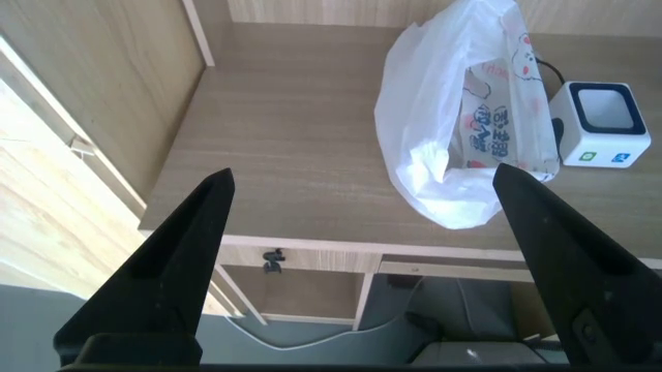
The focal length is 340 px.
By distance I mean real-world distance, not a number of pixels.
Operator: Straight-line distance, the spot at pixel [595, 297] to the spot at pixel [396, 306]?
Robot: 42.0 inches
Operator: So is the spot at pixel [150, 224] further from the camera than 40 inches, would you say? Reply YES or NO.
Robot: NO
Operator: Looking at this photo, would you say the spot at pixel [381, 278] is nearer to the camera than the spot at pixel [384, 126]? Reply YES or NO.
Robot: NO
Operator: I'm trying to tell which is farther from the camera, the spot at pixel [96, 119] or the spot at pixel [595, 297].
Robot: the spot at pixel [96, 119]
